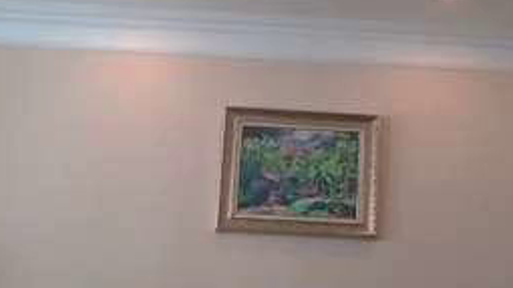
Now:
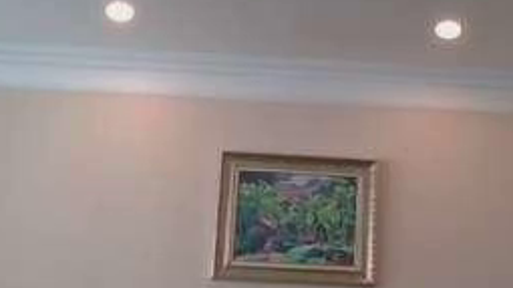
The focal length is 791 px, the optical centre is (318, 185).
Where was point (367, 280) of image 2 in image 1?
[368, 232]
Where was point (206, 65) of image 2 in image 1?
[210, 23]
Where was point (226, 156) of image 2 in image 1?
[229, 111]
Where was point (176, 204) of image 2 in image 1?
[180, 158]
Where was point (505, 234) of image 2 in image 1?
[505, 188]
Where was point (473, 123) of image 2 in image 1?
[473, 80]
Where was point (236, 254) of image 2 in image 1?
[239, 207]
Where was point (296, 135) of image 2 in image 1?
[299, 92]
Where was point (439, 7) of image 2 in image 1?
out of view
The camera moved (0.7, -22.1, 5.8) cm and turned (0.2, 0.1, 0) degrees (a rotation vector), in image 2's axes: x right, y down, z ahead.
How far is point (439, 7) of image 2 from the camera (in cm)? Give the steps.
In image 1: out of view, so can't triangulate
Depth by eye ≈ 354.6 cm
